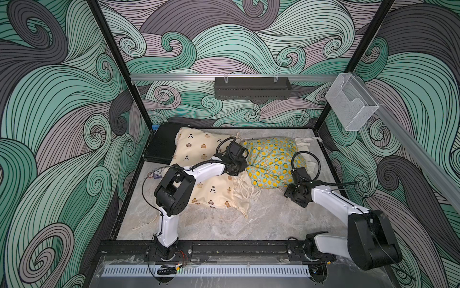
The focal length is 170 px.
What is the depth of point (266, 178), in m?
0.898
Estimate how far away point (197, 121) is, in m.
1.235
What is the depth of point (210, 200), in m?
0.850
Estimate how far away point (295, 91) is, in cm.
105.0
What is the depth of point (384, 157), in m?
0.752
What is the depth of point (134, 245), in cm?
78.0
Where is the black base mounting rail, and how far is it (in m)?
(204, 251), 0.762 m
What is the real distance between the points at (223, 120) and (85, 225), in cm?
89.8
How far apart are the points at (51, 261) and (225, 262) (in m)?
0.599
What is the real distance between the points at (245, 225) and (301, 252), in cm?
25.1
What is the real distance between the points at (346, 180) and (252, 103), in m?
0.706
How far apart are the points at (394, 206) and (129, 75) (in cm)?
139.2
